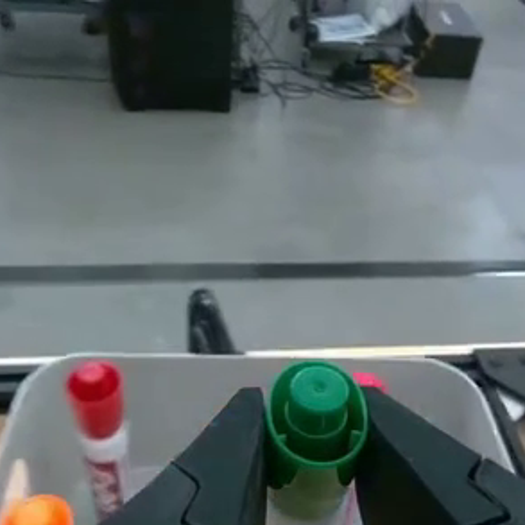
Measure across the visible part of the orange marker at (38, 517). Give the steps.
True span ≈ 1.7 cm
Opposite edges: (4, 517), (72, 517)
Span in pixels = 72 - 4 = 68 px
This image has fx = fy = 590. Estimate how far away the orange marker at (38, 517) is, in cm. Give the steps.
Distance from the camera = focal length · true span / span in pixels = 590 · 1.7 / 68 = 14.8 cm
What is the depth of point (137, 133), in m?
2.318
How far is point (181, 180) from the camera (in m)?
2.094
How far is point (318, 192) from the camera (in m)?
2.097
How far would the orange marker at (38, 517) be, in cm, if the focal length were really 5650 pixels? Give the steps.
Distance from the camera = focal length · true span / span in pixels = 5650 · 1.7 / 68 = 141.2 cm
